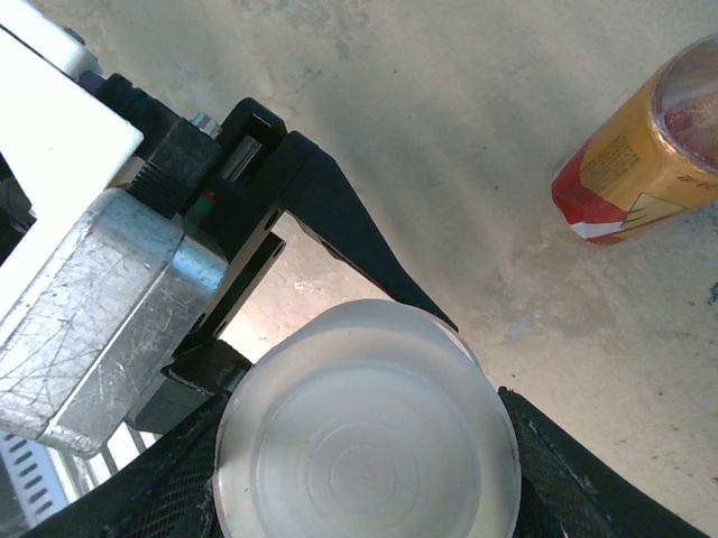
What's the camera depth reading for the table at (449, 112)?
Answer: 0.342 metres.
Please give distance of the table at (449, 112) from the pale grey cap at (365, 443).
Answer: 0.313 metres.
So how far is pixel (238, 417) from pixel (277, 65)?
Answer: 0.355 metres.
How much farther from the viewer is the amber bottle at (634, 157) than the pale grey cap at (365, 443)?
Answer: 0.130 metres.
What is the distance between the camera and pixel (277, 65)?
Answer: 0.371 metres.
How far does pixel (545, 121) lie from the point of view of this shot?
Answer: 0.329 metres.
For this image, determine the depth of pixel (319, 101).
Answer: 0.360 metres.
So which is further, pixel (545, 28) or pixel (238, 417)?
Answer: Pixel (545, 28).
